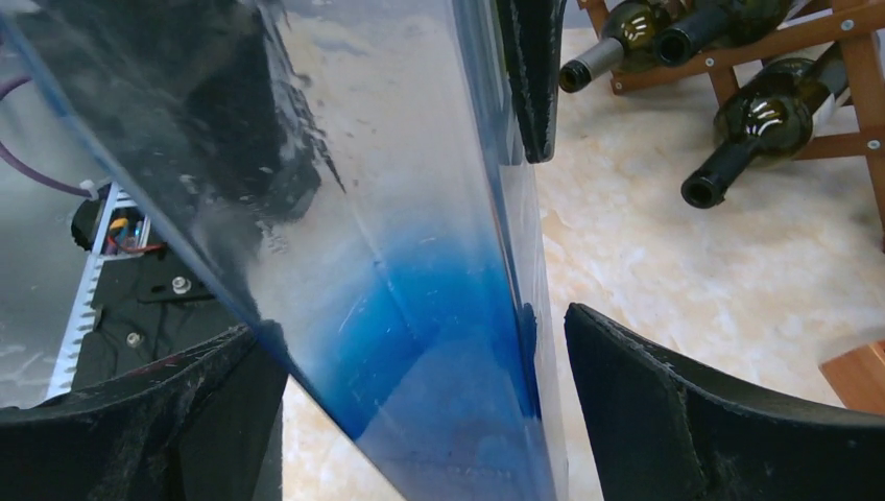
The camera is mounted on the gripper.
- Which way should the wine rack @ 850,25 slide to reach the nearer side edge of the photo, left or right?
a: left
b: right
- b
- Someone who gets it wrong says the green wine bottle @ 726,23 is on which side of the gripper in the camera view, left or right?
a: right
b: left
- b
